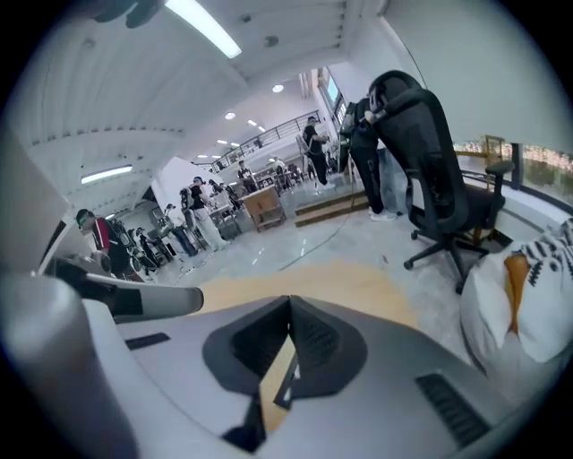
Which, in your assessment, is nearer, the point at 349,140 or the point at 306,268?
the point at 306,268

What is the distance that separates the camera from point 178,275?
2.248 metres

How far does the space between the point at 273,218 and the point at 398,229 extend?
2127mm

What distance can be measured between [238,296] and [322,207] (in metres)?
2.072

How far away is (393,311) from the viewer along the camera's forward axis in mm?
250

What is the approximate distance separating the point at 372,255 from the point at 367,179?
842 millimetres

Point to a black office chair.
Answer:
(431, 170)

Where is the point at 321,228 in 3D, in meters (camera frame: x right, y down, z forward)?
(0.452, -0.030, 1.876)

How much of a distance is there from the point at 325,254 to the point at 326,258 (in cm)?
7.2

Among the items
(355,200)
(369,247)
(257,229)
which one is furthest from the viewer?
(257,229)

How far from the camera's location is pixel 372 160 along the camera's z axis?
121.8cm

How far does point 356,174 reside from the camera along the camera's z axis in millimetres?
2146

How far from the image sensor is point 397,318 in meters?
0.230

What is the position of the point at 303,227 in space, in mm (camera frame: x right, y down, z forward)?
(212, -48, 2148)

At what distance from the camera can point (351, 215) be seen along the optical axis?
1858 millimetres

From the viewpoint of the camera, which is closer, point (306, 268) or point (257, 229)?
point (306, 268)

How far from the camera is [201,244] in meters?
3.264

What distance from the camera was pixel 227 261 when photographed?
6.725ft
